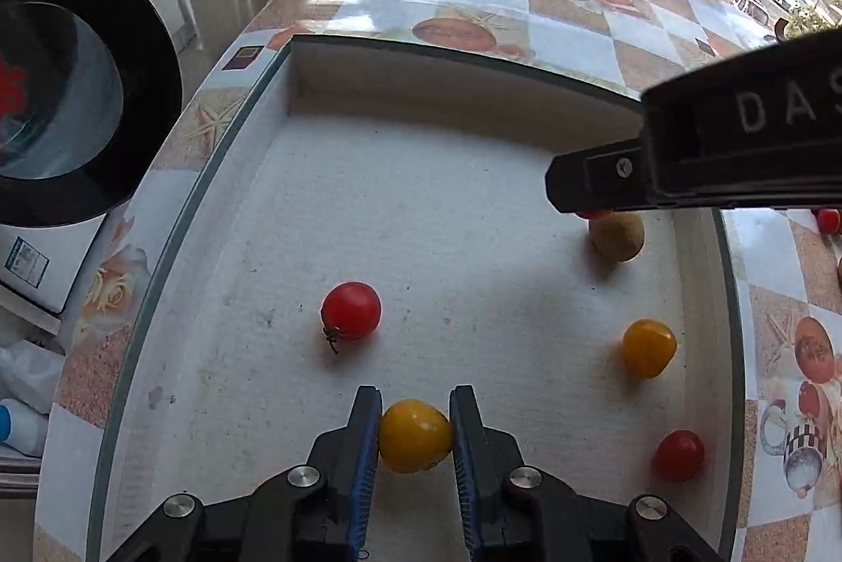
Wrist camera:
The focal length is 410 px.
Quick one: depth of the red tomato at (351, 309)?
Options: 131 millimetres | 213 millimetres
131 millimetres
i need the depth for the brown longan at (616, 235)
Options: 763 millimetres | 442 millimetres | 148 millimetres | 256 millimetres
148 millimetres
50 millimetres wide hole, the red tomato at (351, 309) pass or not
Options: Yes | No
Yes
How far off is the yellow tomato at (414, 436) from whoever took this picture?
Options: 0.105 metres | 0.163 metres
0.105 metres
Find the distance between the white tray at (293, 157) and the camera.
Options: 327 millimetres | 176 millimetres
176 millimetres
